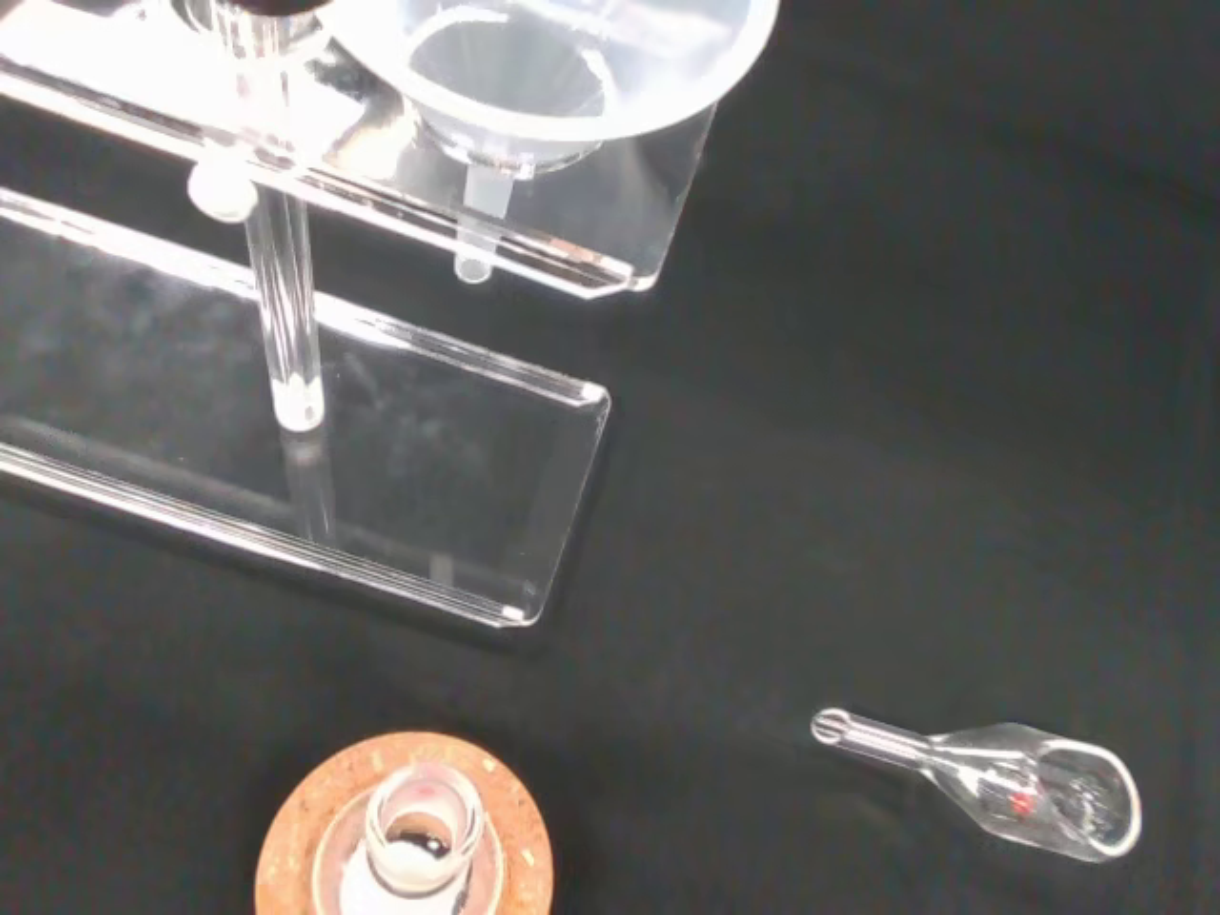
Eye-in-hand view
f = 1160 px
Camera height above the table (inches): 14.3
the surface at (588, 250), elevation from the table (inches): 6.9
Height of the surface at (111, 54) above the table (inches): 7.1
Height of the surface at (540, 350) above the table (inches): 0.0
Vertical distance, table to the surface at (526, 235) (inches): 6.9
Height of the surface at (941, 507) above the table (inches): 0.0
